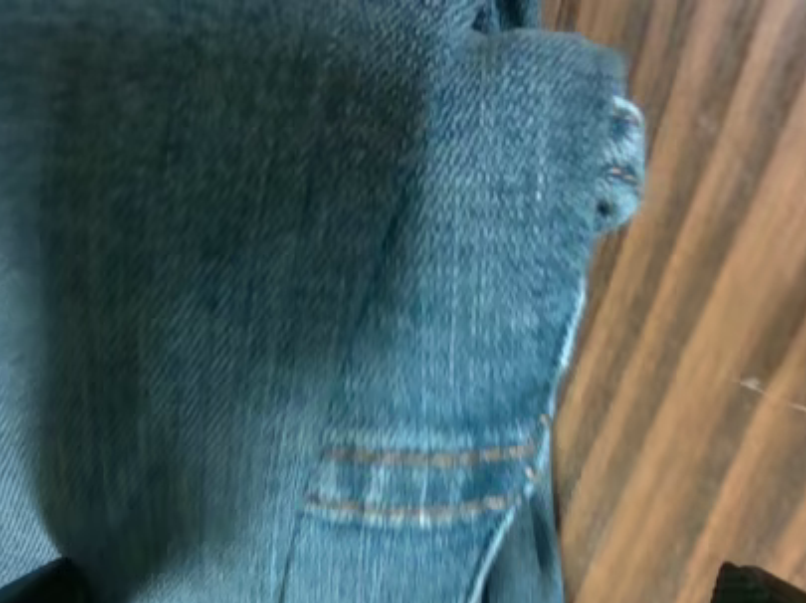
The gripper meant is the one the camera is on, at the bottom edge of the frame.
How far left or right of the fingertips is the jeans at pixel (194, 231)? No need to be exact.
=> 23 millimetres left
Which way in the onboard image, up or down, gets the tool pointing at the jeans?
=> up
